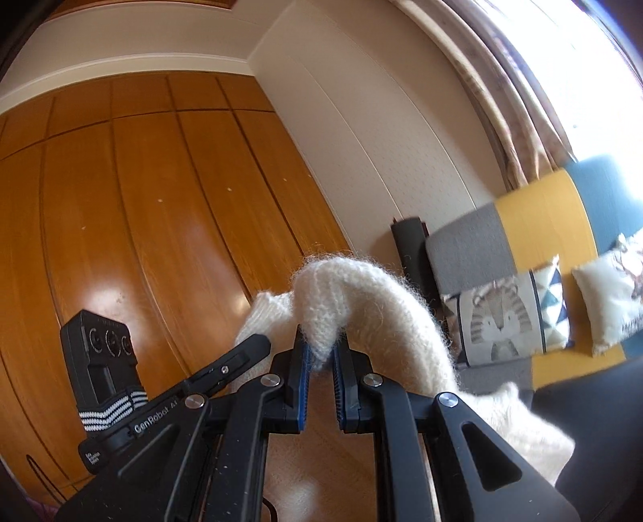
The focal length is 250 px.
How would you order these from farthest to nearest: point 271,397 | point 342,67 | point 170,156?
point 342,67 > point 170,156 > point 271,397

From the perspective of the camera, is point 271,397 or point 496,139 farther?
point 496,139

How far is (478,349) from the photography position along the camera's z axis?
0.739 metres

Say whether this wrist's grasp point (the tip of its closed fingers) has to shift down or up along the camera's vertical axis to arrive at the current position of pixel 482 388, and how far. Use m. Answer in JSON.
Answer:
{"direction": "down", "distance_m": 0.393}

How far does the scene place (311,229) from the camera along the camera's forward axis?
56.94 inches

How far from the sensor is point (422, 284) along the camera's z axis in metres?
1.132

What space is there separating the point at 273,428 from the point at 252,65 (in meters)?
2.456

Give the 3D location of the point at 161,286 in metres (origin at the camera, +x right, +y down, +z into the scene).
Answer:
(-0.598, 0.073, 0.820)

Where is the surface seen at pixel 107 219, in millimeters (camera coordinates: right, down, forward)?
(-845, -192, 720)

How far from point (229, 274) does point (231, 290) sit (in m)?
0.074

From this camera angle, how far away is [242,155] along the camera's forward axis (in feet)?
4.180

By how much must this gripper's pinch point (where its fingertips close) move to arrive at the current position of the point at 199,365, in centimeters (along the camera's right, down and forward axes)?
(-44.9, 34.1, 68.9)

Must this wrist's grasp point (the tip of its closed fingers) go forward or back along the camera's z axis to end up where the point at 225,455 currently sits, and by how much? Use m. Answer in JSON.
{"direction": "back", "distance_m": 0.087}

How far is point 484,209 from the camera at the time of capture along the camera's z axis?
83.1cm

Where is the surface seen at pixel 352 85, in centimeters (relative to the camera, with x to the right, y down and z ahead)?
(21.9, -110.8, 120.0)

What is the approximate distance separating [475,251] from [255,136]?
139.6 cm

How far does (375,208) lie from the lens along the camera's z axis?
1.407 metres

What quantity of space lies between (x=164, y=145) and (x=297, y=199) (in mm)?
841

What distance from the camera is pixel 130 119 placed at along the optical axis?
0.852 metres

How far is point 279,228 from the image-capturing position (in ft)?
4.243

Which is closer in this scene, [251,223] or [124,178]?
[124,178]

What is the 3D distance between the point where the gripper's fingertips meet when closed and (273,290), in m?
1.048

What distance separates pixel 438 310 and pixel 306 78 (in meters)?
1.695

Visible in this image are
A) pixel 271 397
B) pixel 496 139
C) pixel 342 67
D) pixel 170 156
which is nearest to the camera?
pixel 271 397

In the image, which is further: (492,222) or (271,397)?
(492,222)

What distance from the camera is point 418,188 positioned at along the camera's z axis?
1.194 metres

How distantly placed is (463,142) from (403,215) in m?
0.540
